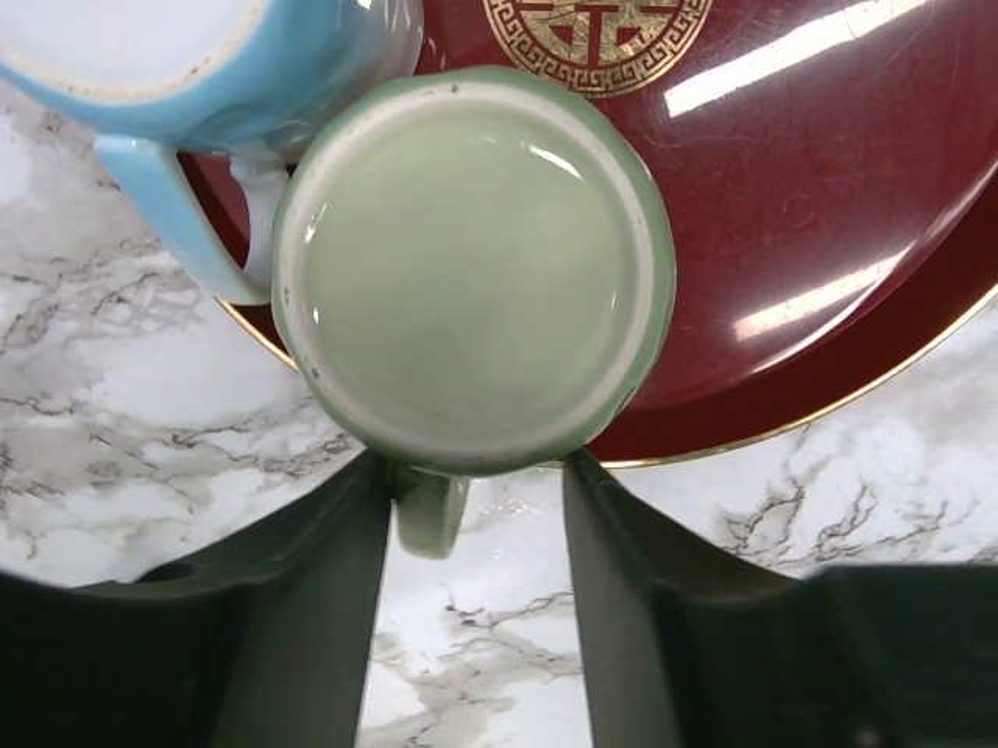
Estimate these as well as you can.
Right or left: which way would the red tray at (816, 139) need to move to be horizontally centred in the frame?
left
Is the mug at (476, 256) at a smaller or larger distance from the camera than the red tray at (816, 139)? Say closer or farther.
closer
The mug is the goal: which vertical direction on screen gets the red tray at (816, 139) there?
down
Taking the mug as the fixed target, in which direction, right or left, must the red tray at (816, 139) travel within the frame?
left
